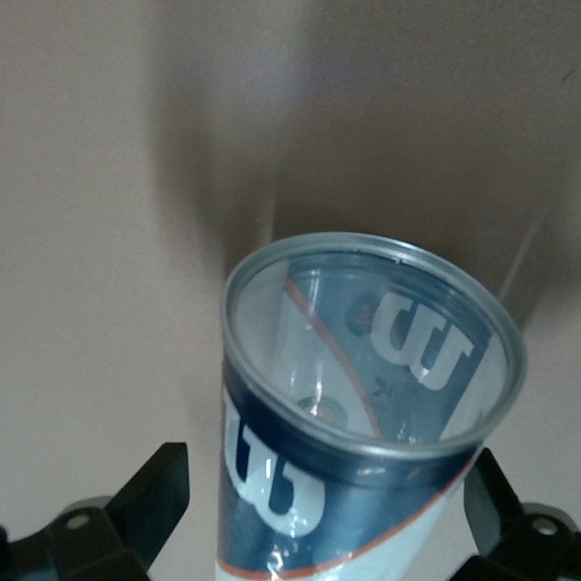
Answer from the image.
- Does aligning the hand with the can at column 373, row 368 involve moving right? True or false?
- true
